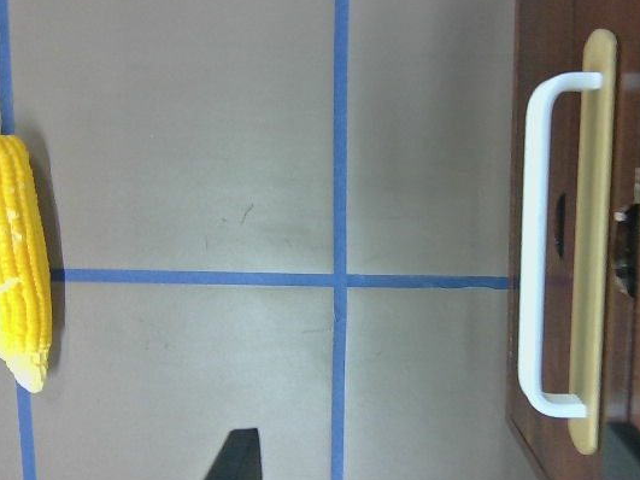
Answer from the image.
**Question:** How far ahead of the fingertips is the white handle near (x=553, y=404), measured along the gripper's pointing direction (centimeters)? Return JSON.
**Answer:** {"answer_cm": 11.2}

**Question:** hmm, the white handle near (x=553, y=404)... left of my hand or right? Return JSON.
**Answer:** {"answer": "right"}

